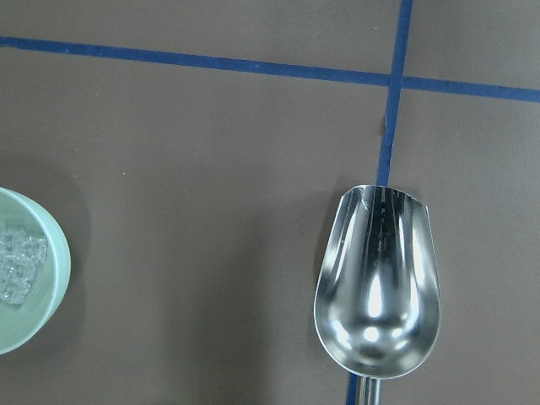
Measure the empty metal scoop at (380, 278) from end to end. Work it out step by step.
Actual size ~ 15.2 cm
Edge pixels: (368, 379), (392, 189)
Size in pixels = sqrt((392 - 368)**2 + (379 - 189)**2) = 192 px
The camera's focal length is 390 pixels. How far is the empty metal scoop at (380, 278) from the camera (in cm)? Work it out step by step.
Distance from the camera = focal length * actual size / size in pixels = 390 * 15.2 / 192 = 30.9 cm
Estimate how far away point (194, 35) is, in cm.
33.7
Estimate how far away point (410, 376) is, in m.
0.34
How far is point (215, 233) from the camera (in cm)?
34.3
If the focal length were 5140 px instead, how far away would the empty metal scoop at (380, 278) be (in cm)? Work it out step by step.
Distance from the camera = focal length * actual size / size in pixels = 5140 * 15.2 / 192 = 406.9 cm
